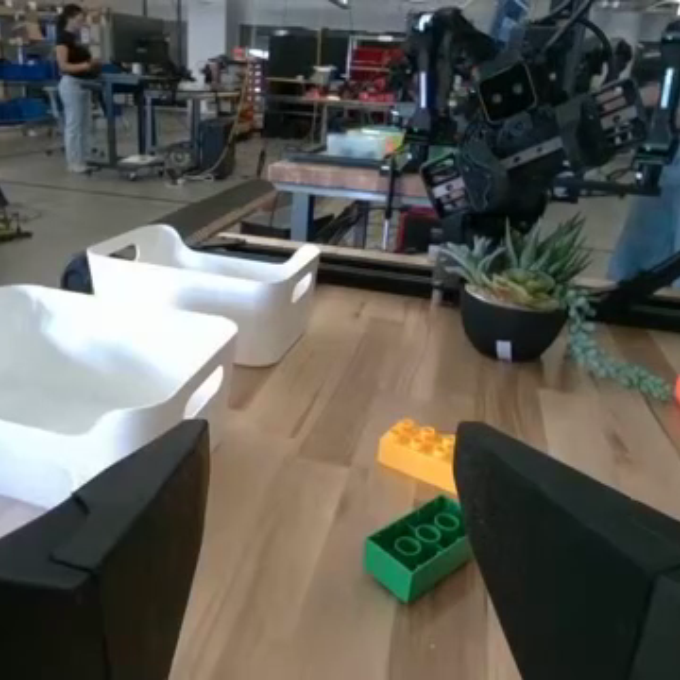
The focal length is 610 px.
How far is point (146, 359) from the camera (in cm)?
45.1
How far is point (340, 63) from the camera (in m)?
4.78
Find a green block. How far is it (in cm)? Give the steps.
Position in the image: (416, 550)
Opposite edges: (400, 518), (438, 581)
Size in the image = √((438 − 400)² + (581 − 518)²) = 74 px
Real size ≈ 3.6 cm
Distance = focal length × real size / size in the image = 610 × 3.6 / 74 = 29.7 cm
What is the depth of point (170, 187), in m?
5.18
